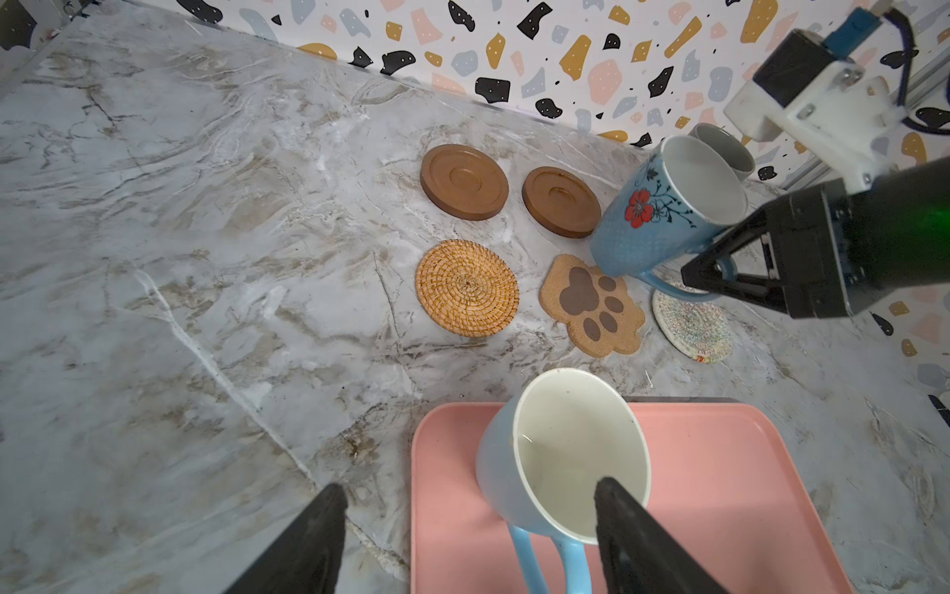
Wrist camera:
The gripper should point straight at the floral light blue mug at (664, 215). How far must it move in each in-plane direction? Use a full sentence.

For the TCP to aim directly at the floral light blue mug at (664, 215), the required in-plane correction is 145 mm right and 34 mm up.

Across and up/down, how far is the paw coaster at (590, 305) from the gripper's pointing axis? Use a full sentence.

In the end effector's frame, pointing the fingers straight at the paw coaster at (590, 305) calls for a shift of 132 mm right and 73 mm down.

